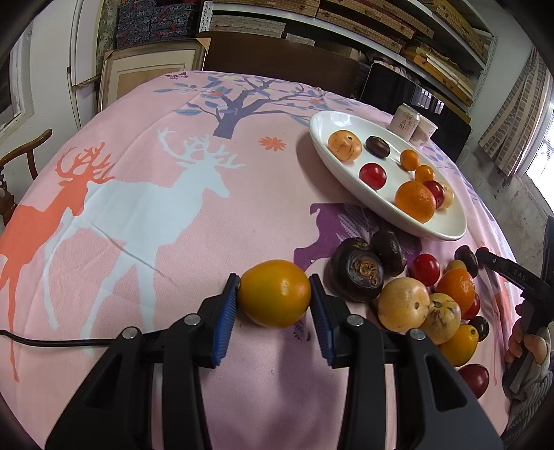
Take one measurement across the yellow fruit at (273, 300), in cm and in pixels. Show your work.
Physical span ~ 3.7 cm
Endpoints: (269, 327), (280, 259)
Span in the image = sqrt((280 - 269)**2 + (327 - 259)**2) = 69 px
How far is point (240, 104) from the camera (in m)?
0.311
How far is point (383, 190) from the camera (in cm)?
22.7
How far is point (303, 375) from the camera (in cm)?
9.9
